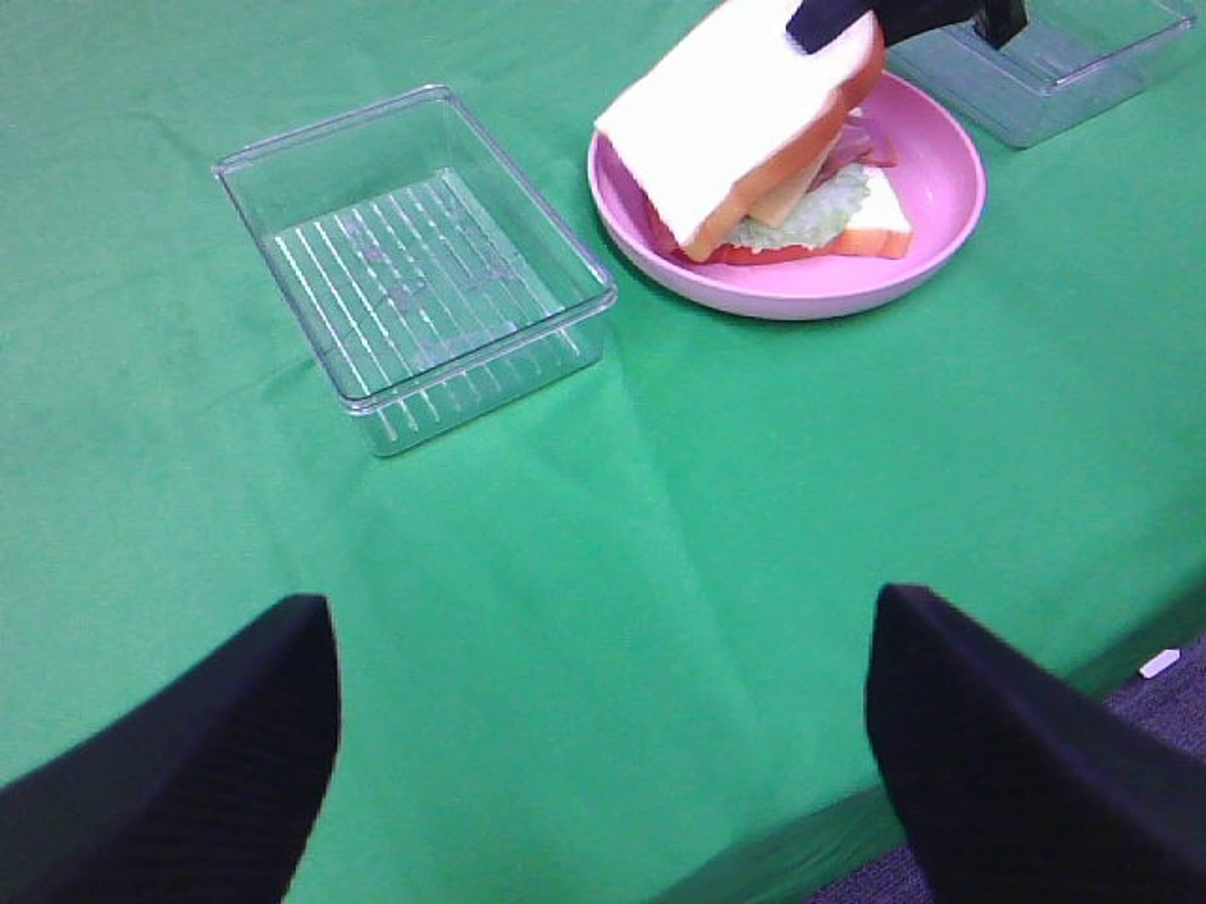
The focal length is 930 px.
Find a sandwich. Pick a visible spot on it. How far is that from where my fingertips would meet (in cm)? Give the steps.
Where the fingertips would meet: at (599, 655), depth: about 12.1 cm
Sandwich: at (743, 140), depth: about 43.9 cm
Ahead = object depth - fingertip depth = 43.9 - 12.1 = 31.8 cm
Right of the fingertips: about 6.8 cm
Down from the fingertips: about -15.9 cm
Distance = sqrt(ahead^2 + right^2 + down^2) = sqrt(31.8^2 + 6.8^2 + (-15.9)^2) = 36.2 cm
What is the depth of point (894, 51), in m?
0.605
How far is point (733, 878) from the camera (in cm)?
33.4
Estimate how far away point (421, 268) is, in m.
0.500
